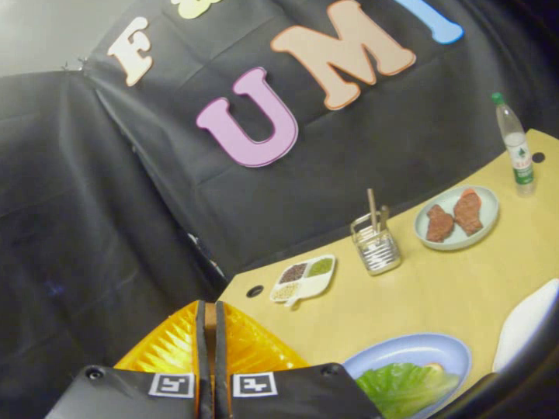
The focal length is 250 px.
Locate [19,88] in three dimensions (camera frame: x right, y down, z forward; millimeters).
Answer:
(-1097, -647, 542)

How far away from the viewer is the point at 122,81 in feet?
2.885

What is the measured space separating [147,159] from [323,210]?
2.428 ft

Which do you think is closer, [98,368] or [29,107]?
[98,368]

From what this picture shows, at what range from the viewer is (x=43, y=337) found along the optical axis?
379 mm

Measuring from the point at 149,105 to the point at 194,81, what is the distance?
0.835 feet

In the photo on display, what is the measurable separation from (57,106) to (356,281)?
1330mm

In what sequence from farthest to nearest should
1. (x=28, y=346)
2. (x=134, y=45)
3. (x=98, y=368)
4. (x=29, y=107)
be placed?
(x=134, y=45), (x=29, y=107), (x=28, y=346), (x=98, y=368)

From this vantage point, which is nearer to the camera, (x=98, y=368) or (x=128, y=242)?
(x=98, y=368)

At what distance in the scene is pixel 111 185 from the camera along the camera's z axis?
0.786 meters

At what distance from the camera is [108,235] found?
27.38 inches

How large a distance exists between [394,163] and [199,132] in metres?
0.718

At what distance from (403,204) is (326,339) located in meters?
0.586

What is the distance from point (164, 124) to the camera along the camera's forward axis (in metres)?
0.918

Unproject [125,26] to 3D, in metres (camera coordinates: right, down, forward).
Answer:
(-0.655, -1.037, 0.743)

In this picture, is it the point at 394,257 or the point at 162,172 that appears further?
the point at 162,172

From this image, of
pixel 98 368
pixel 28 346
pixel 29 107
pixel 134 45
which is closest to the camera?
pixel 98 368

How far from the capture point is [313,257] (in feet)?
2.382

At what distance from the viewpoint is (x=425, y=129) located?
68.2 centimetres

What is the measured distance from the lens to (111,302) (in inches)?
23.92

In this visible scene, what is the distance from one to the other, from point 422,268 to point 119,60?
1.449 m

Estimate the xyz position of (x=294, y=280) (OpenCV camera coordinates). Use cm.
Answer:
(4.7, 21.5, 65.7)

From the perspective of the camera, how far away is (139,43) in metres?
0.777
